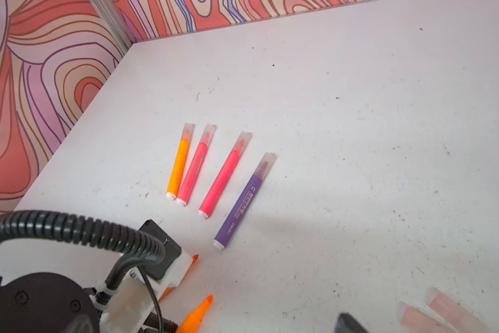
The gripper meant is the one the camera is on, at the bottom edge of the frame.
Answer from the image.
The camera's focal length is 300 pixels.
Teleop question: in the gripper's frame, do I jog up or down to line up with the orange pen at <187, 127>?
down

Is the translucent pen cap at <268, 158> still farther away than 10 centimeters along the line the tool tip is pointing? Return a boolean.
True

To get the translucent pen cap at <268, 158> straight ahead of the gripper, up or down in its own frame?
down

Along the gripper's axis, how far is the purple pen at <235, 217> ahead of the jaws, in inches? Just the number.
9.7

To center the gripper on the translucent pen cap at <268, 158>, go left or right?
right

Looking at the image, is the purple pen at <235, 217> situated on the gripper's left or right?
right

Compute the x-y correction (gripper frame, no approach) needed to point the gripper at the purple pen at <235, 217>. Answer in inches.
right: 1.1, down: 5.5

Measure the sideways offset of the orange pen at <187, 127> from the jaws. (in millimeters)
left: 44

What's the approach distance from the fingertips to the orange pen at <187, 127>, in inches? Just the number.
16.6

